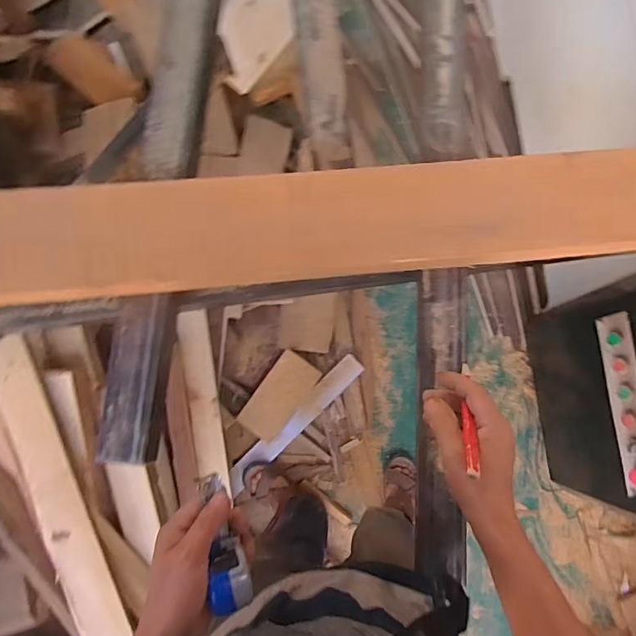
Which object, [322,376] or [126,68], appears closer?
[322,376]

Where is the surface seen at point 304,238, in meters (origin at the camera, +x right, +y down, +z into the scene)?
(-0.010, -0.092, 0.595)

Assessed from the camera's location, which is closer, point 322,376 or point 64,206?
point 64,206

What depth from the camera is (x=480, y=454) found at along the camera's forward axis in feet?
1.36

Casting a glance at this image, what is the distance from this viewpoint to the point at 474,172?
1.860 feet

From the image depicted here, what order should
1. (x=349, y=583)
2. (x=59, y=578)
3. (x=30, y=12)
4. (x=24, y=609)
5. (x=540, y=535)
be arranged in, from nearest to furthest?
1. (x=349, y=583)
2. (x=59, y=578)
3. (x=24, y=609)
4. (x=540, y=535)
5. (x=30, y=12)

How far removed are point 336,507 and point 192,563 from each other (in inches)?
39.07

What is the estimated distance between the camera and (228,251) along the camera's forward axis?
1.883ft

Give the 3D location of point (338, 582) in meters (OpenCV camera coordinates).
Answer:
(0.027, 0.315, 0.543)

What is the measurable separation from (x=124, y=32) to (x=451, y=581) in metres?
1.69

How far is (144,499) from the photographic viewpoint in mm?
1087

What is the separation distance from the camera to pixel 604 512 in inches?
49.54

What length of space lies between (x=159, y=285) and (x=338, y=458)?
93.4 cm

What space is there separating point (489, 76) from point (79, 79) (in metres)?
1.20

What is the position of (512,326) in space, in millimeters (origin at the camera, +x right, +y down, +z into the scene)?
(586, 30, 1368)

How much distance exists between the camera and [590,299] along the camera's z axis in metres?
1.08

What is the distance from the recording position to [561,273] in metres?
1.26

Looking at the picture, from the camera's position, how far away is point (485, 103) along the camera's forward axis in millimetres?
1486

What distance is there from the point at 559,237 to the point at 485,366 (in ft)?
2.89

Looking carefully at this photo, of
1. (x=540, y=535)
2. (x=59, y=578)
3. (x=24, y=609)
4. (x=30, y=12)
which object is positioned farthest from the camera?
(x=30, y=12)

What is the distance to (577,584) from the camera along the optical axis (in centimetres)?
128.5

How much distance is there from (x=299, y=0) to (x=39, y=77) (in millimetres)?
1107

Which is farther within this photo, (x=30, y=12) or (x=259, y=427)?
(x=30, y=12)
